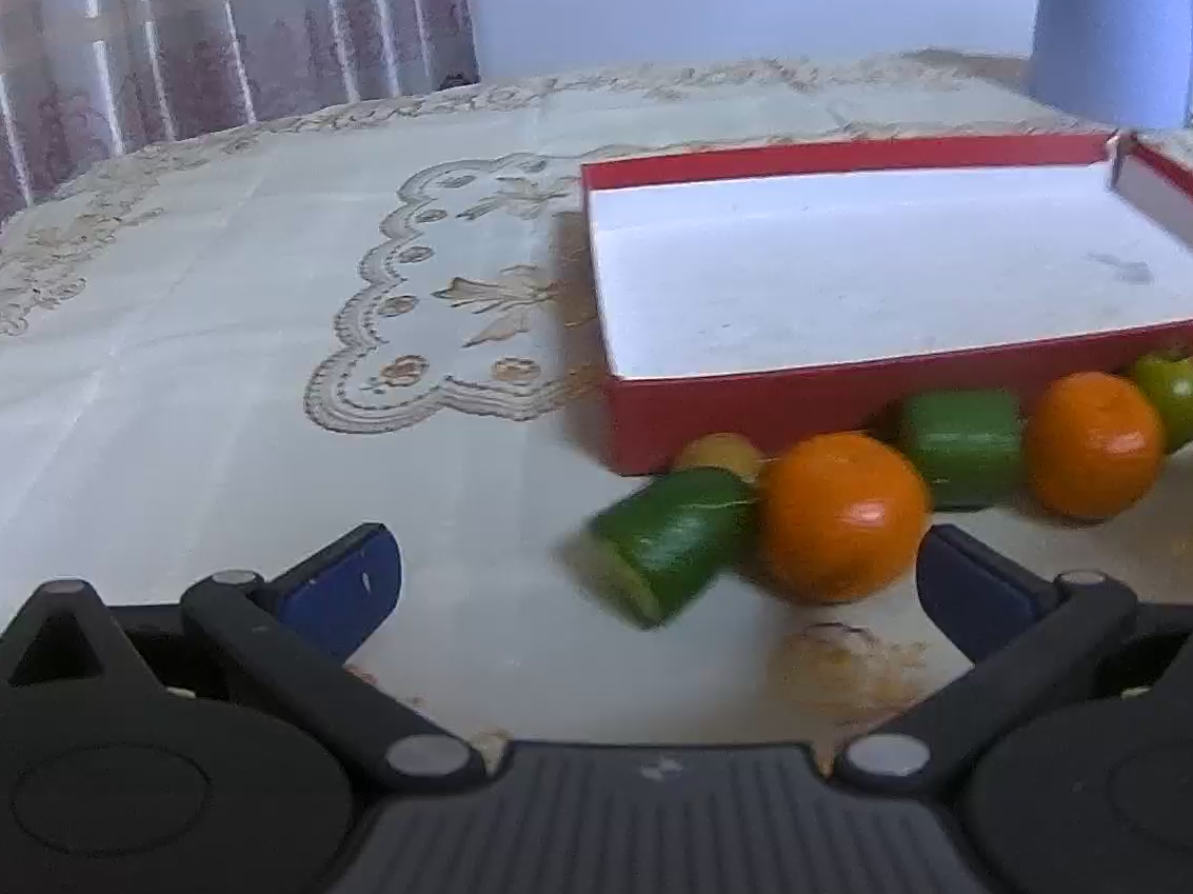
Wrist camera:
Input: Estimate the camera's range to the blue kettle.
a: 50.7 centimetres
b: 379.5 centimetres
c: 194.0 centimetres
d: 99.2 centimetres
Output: a
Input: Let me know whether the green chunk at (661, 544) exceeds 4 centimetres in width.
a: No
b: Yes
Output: a
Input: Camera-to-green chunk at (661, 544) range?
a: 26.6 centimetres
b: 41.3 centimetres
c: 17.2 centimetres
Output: c
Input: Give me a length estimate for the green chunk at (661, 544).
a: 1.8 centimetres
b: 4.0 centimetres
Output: b
